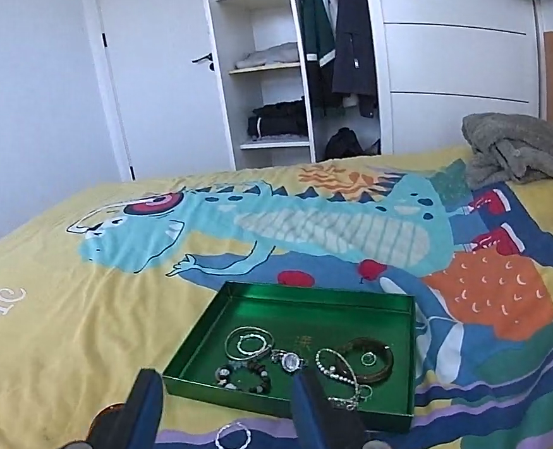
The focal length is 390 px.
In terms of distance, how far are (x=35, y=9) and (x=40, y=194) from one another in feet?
4.04

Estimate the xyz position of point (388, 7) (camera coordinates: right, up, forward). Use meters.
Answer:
(0.483, 0.904, 1.383)

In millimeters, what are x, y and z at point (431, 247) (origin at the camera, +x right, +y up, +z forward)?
(302, -38, 710)

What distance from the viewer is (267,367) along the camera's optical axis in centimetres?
47.9

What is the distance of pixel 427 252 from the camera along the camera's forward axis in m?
0.69

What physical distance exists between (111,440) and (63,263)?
34.56 inches

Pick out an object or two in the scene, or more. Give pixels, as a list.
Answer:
- small silver bracelet (232, 439)

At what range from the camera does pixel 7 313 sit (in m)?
0.64

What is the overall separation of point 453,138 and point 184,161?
173.8 centimetres

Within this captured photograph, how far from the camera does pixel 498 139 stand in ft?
2.63

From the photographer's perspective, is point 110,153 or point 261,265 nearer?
point 261,265

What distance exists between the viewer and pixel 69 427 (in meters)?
0.39

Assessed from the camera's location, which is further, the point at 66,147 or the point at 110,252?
the point at 66,147

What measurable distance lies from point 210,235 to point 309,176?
0.46 m

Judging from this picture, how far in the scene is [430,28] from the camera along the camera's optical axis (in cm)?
137.2

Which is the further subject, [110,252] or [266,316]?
[110,252]

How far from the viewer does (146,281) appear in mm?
699

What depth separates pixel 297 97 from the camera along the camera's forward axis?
2.16m
